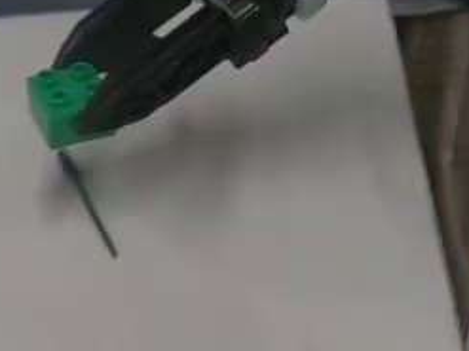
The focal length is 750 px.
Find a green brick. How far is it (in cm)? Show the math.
Location: (59, 92)
Endpoints: (59, 69), (77, 143)
Size in pixels = sqrt((77 - 59)^2 + (143 - 69)^2) = 76 px
Real size: about 3.4 cm
Distance = focal length * real size / size in pixels = 750 * 3.4 / 76 = 33.6 cm
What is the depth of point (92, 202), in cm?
34.7
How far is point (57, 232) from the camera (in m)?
0.33
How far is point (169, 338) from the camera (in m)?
0.28
